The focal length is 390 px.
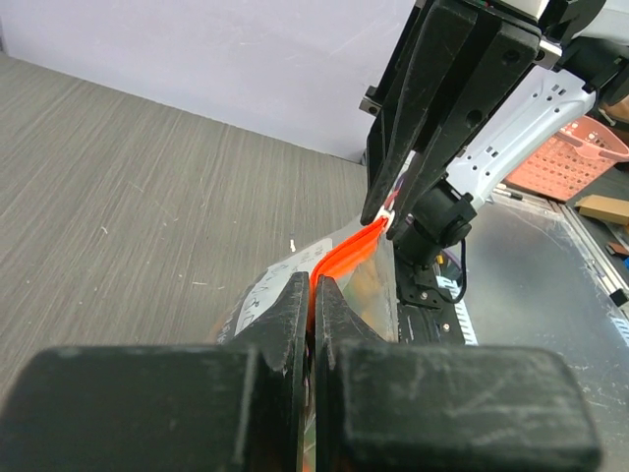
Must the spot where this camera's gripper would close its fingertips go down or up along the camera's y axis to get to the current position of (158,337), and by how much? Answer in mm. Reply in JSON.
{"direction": "down", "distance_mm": 89}

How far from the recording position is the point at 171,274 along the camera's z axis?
0.465m

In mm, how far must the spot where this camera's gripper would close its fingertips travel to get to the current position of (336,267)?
14

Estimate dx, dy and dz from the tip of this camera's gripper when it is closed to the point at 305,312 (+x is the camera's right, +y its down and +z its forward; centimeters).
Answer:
(0.0, 0.3, -4.6)

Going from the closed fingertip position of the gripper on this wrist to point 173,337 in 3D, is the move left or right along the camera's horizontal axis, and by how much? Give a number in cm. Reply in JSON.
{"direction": "left", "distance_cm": 15.0}

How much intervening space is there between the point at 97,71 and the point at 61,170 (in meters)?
0.303

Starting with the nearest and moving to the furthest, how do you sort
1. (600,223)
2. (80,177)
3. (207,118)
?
(80,177) → (207,118) → (600,223)

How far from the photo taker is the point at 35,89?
0.612 meters

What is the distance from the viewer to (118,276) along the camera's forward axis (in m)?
0.439

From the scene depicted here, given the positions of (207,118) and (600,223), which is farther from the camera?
(600,223)

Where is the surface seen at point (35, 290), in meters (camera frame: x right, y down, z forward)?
(-0.289, 0.055, 0.395)

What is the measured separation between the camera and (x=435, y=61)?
0.195 m

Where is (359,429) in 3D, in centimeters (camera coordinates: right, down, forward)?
(0.4, 1.6, 3.3)

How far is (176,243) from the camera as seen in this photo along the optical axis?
1.637ft

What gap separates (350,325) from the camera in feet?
0.305

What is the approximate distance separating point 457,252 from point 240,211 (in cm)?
39.2

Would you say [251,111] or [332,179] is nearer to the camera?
[332,179]

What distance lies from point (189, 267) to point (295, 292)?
392mm

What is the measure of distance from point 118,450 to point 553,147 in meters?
1.038

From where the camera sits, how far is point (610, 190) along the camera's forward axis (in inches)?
128.87

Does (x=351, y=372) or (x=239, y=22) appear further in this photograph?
(x=239, y=22)

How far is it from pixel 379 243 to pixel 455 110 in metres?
0.084

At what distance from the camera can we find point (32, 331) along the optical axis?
36.8 cm

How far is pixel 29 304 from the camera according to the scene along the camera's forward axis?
15.12 inches

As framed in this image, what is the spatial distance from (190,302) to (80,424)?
440 mm

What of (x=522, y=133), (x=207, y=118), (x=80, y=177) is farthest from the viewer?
(x=207, y=118)

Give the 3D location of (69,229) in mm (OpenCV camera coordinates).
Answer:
(-295, -9, 458)
